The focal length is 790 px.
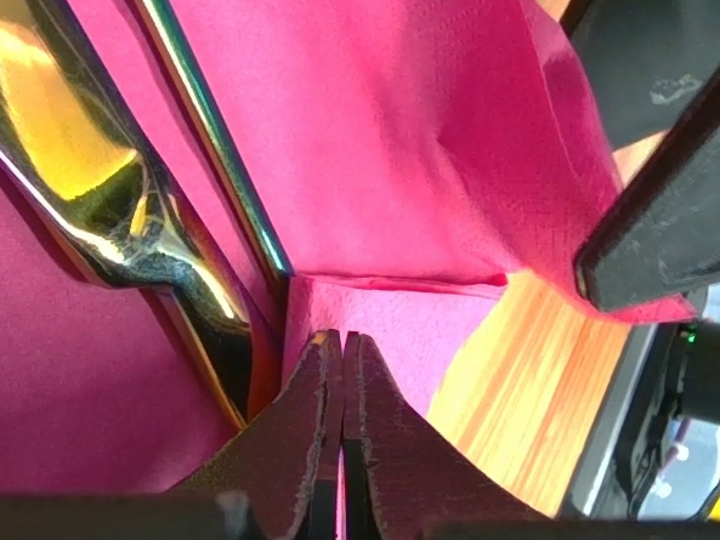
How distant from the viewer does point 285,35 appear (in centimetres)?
13.4

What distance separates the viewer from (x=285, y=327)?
14.8 cm

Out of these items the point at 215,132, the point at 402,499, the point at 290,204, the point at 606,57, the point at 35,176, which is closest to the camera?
the point at 402,499

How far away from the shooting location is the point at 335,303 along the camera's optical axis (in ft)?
0.507

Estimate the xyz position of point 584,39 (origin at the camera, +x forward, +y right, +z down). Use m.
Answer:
(0.167, 0.048, -0.049)

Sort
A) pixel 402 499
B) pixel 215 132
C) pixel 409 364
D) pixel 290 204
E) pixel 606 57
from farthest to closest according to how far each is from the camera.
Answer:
pixel 409 364 → pixel 606 57 → pixel 290 204 → pixel 215 132 → pixel 402 499

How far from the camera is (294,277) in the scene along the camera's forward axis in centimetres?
14.7

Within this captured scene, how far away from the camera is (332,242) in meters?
0.157

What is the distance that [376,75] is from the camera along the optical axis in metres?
0.158

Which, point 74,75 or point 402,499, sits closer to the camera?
point 402,499

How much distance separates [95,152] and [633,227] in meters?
0.086

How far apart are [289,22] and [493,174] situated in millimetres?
60

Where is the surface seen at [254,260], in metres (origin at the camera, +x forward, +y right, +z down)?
(0.138, -0.019, -0.002)

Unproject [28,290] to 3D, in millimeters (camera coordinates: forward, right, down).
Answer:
(101, -43, 3)

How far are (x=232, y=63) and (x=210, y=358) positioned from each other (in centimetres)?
4.8

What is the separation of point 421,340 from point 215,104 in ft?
0.289

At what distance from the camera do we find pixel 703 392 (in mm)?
473

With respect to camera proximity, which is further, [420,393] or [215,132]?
[420,393]

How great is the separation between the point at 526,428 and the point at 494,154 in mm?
156

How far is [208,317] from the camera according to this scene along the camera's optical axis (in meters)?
0.128

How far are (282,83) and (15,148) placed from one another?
0.054 metres

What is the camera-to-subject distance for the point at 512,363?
0.271m

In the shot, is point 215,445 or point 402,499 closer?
point 402,499
